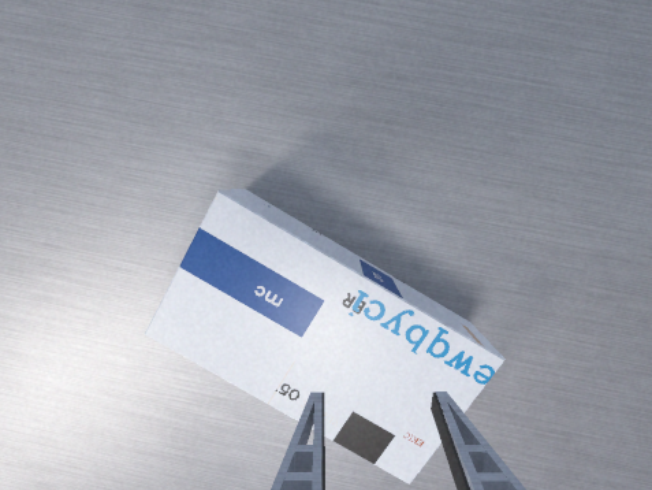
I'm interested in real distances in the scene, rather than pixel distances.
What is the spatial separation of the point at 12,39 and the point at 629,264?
377 mm

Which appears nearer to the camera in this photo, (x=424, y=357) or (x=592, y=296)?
(x=424, y=357)

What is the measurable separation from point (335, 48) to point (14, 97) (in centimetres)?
19.0

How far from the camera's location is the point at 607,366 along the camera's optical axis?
250mm

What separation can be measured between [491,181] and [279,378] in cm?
16.0

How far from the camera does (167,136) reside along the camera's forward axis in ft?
0.779

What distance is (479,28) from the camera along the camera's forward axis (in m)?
0.225

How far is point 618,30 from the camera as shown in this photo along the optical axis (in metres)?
0.224

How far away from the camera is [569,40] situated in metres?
0.225

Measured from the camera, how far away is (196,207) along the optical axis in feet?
0.797

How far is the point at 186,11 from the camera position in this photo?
0.228 meters

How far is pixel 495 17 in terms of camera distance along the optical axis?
22.4 cm

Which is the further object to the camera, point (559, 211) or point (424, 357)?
point (559, 211)

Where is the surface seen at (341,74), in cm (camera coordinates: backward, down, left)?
(-23.0, -9.3, -0.7)

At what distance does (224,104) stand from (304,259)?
0.108 meters

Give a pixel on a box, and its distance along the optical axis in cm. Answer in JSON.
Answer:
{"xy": [320, 331], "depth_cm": 19.5}

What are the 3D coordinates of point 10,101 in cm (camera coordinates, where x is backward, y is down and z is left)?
(-23.7, -8.4, 18.7)
